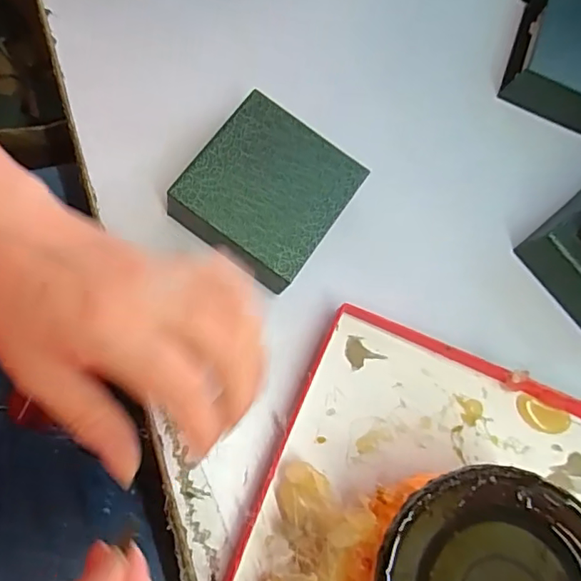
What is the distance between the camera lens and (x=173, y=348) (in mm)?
205

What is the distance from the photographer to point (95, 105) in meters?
0.53

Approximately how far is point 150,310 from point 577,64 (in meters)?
0.36

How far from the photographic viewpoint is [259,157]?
1.053ft

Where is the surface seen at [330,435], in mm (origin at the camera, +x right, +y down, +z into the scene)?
(21, 87, 328)

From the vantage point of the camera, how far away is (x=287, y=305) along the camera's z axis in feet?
1.13

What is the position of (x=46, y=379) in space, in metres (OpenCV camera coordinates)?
(-0.103, 0.036, 0.210)

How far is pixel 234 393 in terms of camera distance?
0.23m

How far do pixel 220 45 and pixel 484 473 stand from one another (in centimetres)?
37.1

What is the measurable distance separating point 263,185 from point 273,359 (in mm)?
109

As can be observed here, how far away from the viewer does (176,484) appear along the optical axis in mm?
305

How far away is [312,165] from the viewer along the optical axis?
329mm

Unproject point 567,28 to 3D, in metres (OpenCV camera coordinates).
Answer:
(0.198, -0.193, 0.411)

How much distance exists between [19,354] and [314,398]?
6.96 inches

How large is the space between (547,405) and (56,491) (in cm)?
35.9

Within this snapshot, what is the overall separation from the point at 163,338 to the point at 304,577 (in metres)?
0.15

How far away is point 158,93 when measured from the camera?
50.0cm

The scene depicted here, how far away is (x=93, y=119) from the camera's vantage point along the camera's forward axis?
21.13 inches

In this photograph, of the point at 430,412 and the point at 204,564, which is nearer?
the point at 204,564
